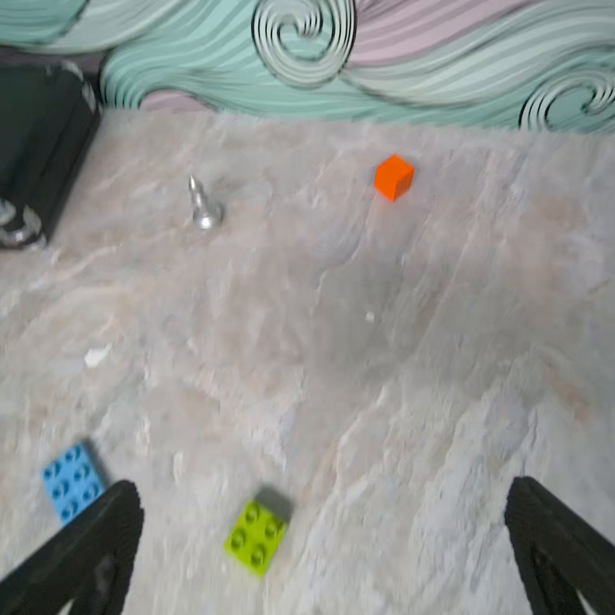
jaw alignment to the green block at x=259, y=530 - Left: 4.2 centimetres, down: 16.6 centimetres
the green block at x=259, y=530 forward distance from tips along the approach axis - 9.5 centimetres
